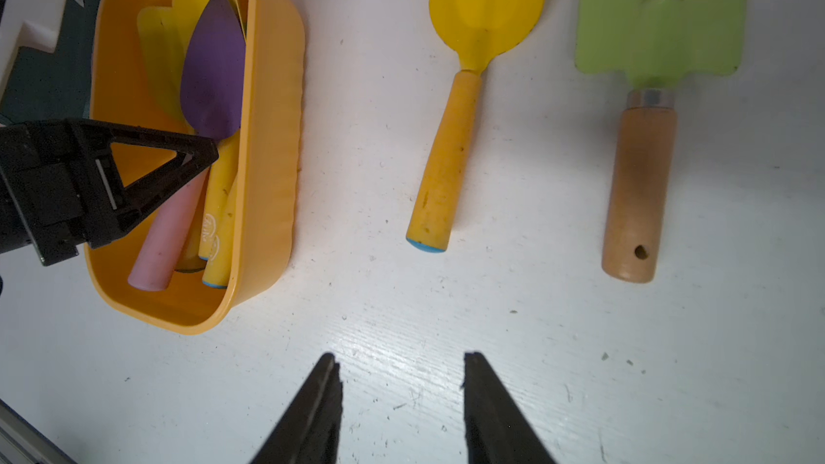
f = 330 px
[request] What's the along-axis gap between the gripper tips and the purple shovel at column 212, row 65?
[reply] The purple shovel at column 212, row 65 is 19.5 centimeters ahead.
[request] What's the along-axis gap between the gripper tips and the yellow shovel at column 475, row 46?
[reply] The yellow shovel at column 475, row 46 is 15.2 centimeters ahead.
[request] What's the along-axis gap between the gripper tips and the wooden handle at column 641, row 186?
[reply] The wooden handle at column 641, row 186 is 7.8 centimeters ahead.
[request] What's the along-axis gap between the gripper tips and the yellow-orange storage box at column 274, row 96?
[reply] The yellow-orange storage box at column 274, row 96 is 15.2 centimeters ahead.
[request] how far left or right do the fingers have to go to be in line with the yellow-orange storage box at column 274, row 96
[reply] Roughly 8.1 centimeters left for the yellow-orange storage box at column 274, row 96.
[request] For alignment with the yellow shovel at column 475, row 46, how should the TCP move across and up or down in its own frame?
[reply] The alignment correction needed for the yellow shovel at column 475, row 46 in the end effector's frame is 4.7 centimeters right and 6.9 centimeters up.
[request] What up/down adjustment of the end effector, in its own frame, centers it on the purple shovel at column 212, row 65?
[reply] The up/down offset of the purple shovel at column 212, row 65 from the tool axis, in the end effector's frame, is 5.2 centimeters up.
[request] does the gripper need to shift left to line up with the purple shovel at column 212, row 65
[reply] yes
